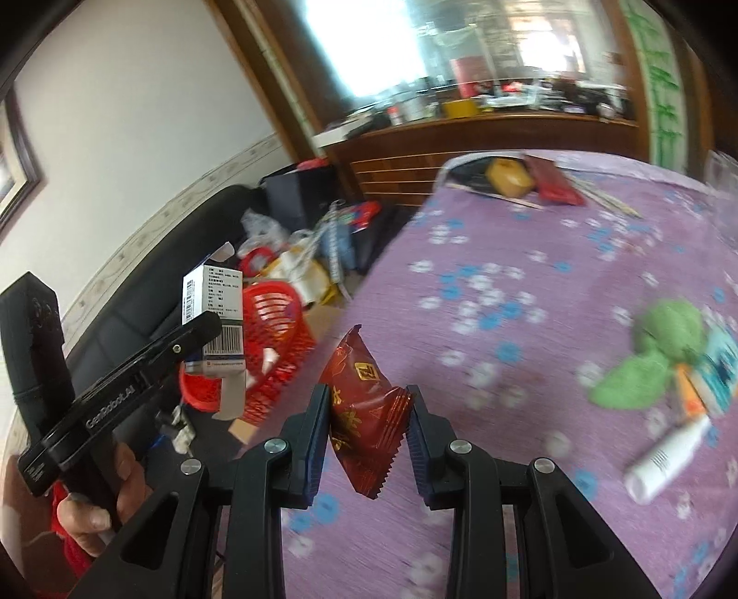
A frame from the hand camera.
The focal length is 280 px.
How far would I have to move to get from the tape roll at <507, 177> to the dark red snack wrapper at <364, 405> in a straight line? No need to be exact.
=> 17 in
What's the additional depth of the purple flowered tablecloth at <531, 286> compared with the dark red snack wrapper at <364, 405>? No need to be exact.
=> by 6 in
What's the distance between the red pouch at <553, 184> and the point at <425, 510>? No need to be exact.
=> The distance is about 19 in.
